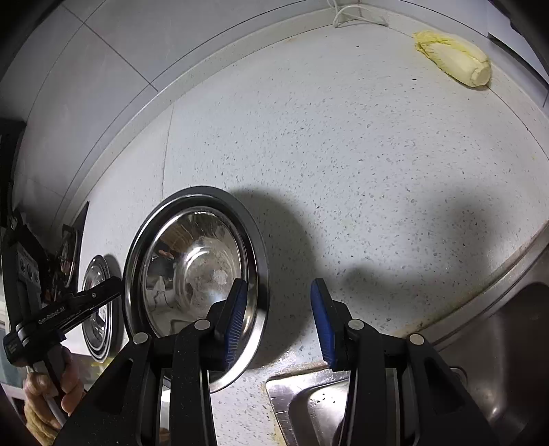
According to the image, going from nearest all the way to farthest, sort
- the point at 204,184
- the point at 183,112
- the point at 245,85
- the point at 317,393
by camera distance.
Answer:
the point at 317,393 → the point at 204,184 → the point at 245,85 → the point at 183,112

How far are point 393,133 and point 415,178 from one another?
0.195 feet

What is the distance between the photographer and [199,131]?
303 mm

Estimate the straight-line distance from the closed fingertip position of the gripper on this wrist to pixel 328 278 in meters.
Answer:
0.05

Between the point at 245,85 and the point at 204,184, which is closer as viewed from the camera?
the point at 204,184

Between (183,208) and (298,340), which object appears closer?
(298,340)

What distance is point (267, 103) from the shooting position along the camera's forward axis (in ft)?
0.85

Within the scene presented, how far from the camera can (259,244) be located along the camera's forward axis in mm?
140

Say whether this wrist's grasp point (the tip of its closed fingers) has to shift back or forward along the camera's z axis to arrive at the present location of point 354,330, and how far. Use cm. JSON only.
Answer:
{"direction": "back", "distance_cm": 5.6}

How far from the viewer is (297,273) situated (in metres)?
0.17

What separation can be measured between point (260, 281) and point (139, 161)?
0.43m

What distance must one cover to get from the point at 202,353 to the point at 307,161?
0.618 feet

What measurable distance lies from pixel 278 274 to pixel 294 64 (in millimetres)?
350

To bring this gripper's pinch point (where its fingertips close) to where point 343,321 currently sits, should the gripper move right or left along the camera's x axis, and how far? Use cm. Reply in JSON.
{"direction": "right", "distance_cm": 3.0}

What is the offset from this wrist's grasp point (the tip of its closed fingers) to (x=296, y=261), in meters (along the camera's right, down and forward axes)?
(0.018, -0.012, 0.042)

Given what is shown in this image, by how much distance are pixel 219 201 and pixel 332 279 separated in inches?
4.32

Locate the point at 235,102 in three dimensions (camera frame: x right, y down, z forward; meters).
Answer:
(-0.063, -0.218, 0.294)

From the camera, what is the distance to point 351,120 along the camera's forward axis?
197mm

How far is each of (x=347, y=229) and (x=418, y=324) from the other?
9.7 centimetres

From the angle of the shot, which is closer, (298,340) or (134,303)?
(298,340)

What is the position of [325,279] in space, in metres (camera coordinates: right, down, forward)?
(0.040, 0.037, 0.157)

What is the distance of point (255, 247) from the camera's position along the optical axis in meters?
0.14

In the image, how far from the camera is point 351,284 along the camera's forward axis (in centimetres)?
14.8

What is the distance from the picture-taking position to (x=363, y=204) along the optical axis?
164 mm

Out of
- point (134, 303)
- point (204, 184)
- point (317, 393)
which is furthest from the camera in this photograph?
point (204, 184)

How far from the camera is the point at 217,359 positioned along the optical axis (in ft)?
0.22

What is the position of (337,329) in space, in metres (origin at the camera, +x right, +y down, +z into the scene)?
(0.027, 0.041, 0.078)
